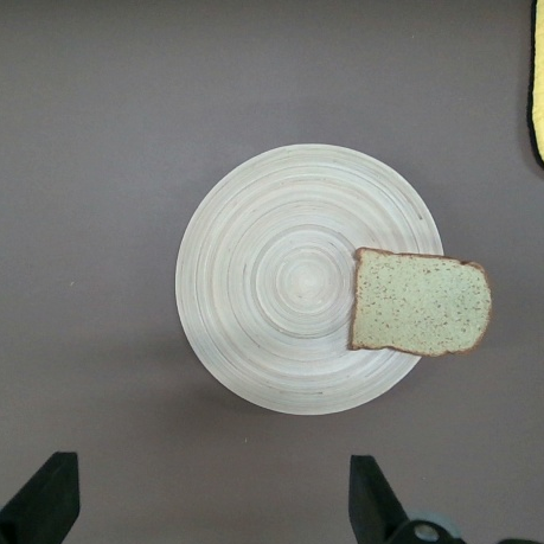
> What left-right shift would put the TCP in line with the plate at (272, 240)?
a) 4.0 cm left b) 4.0 cm right
b) 4.0 cm right
> What left-right shift would put the TCP in line with the bread at (422, 305)?
a) 20.0 cm right b) 20.0 cm left
a) 20.0 cm right
> After a 20 cm push forward along its pointing axis, is the end effector still shy of the plate at (272, 240)?
a) No b) Yes
b) Yes
> Would a 60 cm advance of the TCP along its approach vector fall short of the bread at (422, 305)?
a) No b) Yes
a) No
